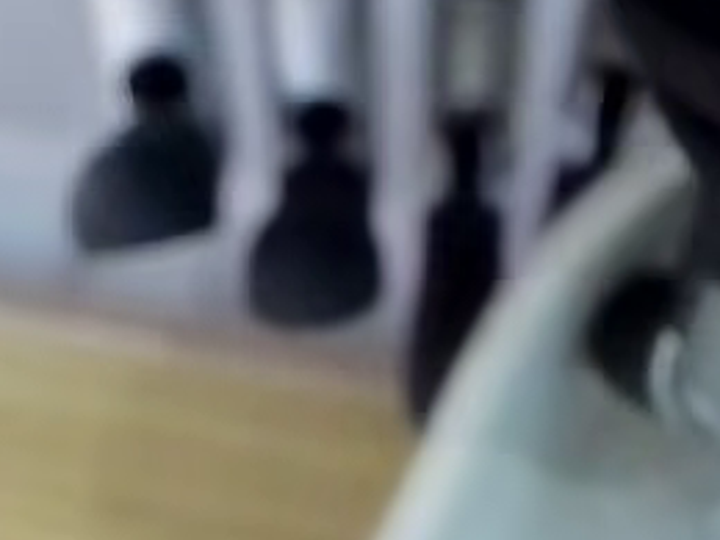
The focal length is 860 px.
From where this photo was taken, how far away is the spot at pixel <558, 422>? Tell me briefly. Somewhere near 127 millimetres.
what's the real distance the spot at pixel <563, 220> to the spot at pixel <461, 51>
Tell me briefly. About 29 millimetres, straight-line.
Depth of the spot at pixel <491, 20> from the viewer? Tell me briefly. 122 millimetres from the camera.
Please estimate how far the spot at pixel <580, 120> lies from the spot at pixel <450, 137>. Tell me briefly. ~20 millimetres
